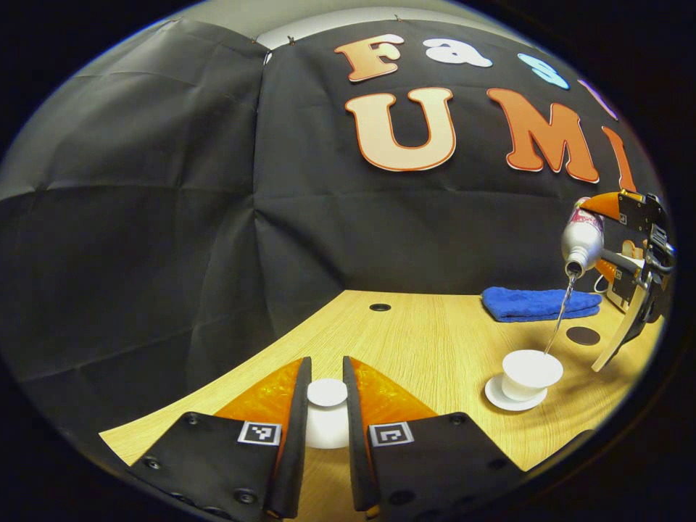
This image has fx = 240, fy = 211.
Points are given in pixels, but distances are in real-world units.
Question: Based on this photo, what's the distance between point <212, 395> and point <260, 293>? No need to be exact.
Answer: 544 mm

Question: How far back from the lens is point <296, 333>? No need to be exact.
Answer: 438 mm

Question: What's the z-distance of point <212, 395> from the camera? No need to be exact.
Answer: 204 mm

